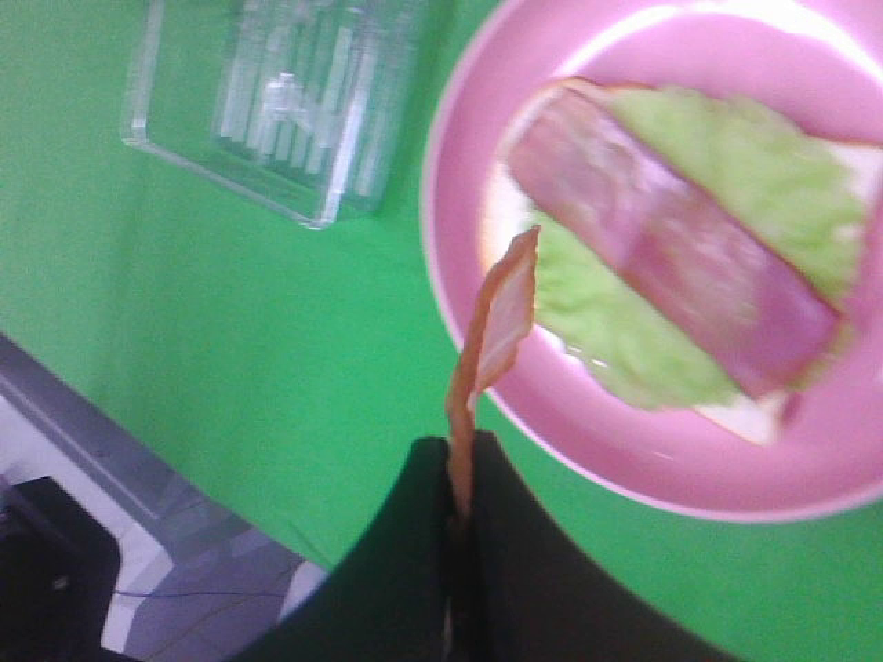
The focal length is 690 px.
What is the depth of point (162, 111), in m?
0.410
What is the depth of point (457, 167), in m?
0.298
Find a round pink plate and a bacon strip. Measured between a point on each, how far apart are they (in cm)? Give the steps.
Round pink plate: at (807, 58), depth: about 24.5 cm
Bacon strip: at (747, 306), depth: about 23.7 cm
Gap in the image plane: about 9.1 cm
Depth gap = 24.5 - 23.7 = 0.8 cm
Straight-line distance = sqrt(gap in the image plane^2 + depth gap^2) = sqrt(9.1^2 + 0.8^2) = 9.1 cm
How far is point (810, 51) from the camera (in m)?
0.245
